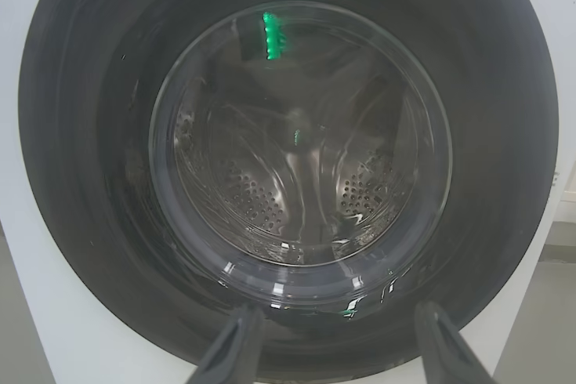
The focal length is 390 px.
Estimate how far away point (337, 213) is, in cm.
44.9
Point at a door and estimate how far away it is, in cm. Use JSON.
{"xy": [84, 168], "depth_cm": 33.1}
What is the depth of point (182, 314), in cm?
41.1
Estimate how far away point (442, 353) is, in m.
0.092
